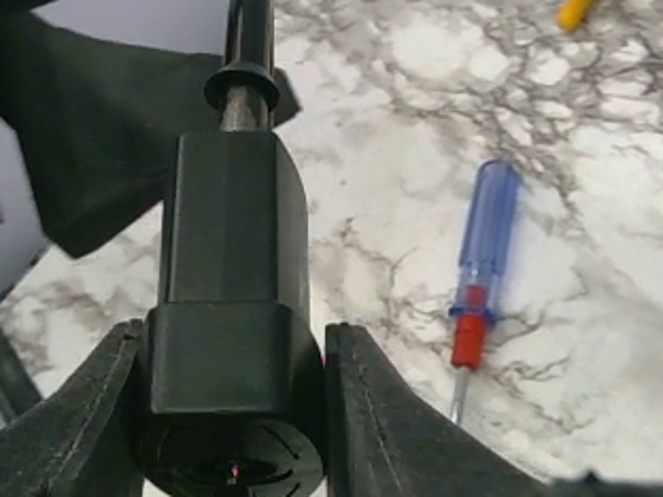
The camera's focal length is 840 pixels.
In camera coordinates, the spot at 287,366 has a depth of 4.6 in.
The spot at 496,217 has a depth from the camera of 17.0 in.
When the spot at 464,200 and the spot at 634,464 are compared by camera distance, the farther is the spot at 464,200.
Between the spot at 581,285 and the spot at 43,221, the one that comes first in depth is the spot at 43,221.
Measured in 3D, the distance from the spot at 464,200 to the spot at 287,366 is 14.4 in.
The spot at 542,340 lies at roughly 15.6 in from the camera.
